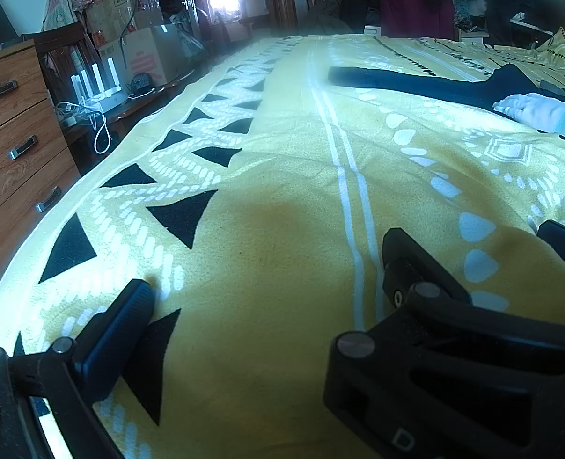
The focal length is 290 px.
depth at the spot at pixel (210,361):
0.09 metres.
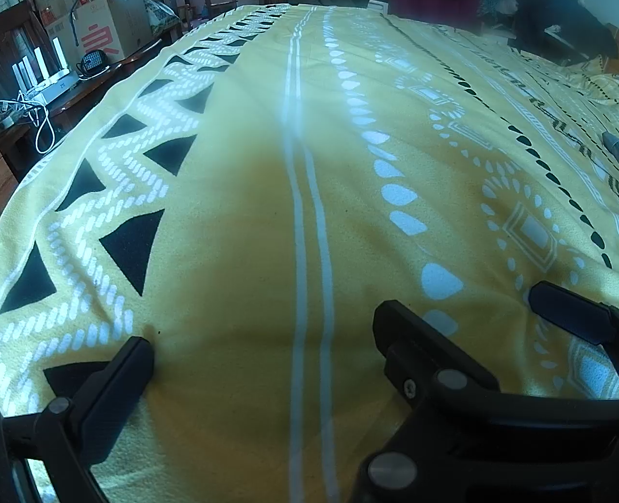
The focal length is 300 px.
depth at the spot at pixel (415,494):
0.03 metres.
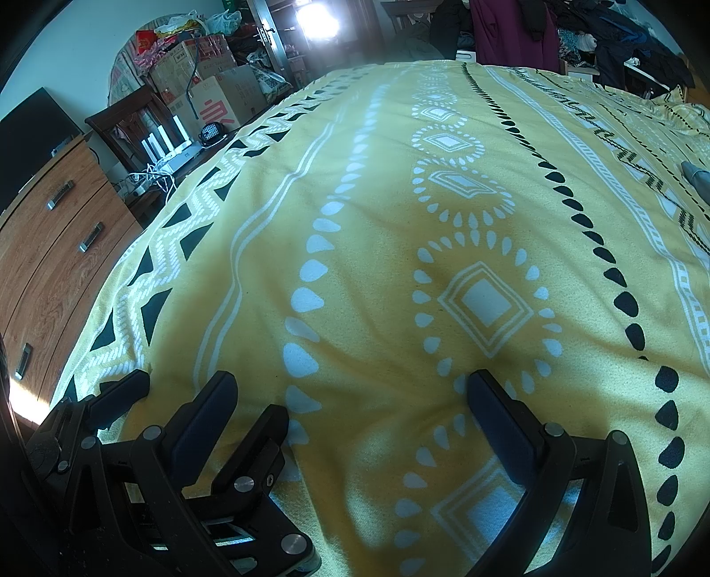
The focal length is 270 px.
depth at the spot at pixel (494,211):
0.14 metres.
